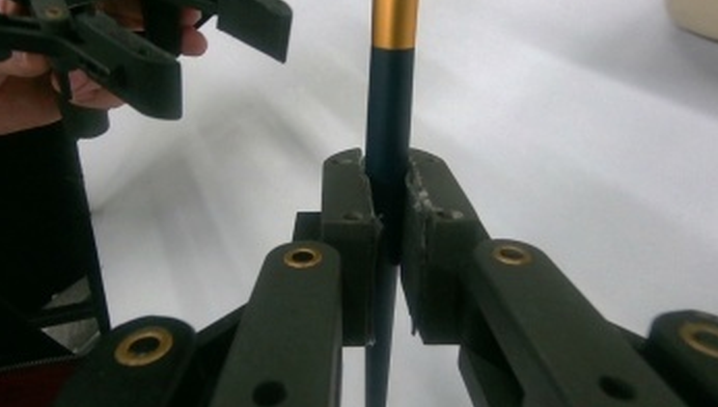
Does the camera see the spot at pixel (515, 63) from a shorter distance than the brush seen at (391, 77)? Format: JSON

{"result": false}

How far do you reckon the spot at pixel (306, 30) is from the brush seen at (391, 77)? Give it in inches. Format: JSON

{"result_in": 10.9}

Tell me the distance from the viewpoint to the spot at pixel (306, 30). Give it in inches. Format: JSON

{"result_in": 13.5}

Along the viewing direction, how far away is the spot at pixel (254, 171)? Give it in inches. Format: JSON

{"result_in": 10.9}

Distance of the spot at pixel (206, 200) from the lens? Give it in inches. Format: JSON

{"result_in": 11.2}

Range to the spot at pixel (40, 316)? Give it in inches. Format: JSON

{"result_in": 51.3}

